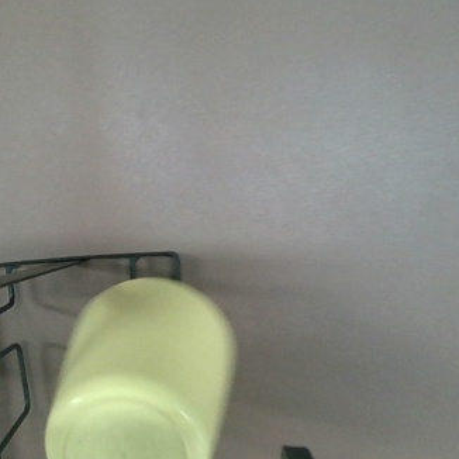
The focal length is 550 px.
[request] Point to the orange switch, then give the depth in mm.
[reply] orange switch not found
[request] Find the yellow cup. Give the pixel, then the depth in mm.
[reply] (135, 400), 181 millimeters
